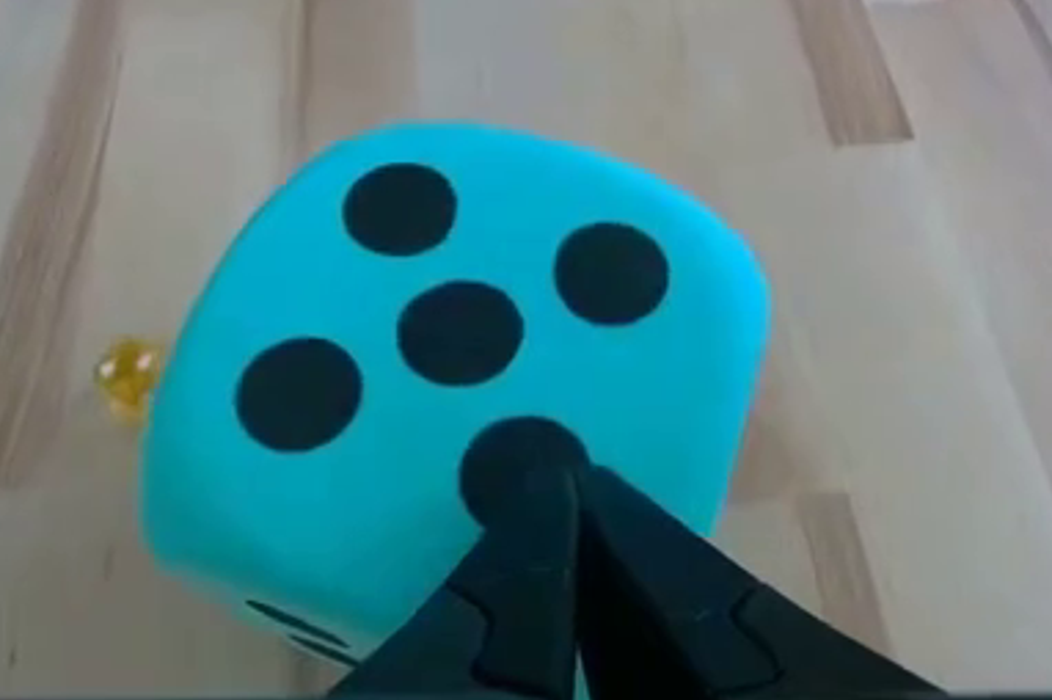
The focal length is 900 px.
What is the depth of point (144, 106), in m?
0.252
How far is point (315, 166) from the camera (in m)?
0.137
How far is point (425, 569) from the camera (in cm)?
11.0
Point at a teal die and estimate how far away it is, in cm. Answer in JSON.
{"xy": [480, 315], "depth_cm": 12.5}
